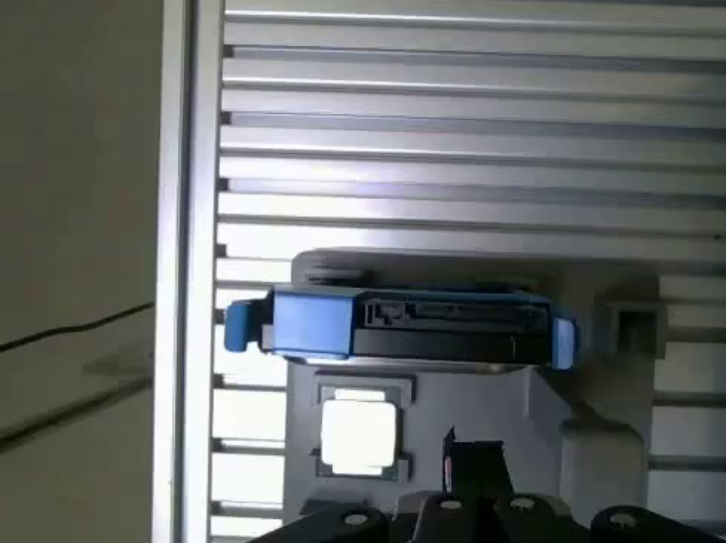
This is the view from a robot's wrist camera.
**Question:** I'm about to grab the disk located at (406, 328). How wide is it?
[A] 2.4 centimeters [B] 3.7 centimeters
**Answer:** A

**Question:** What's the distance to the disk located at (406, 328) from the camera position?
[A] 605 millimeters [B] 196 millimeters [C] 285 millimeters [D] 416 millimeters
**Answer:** B

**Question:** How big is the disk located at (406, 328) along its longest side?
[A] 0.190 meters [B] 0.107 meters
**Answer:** B

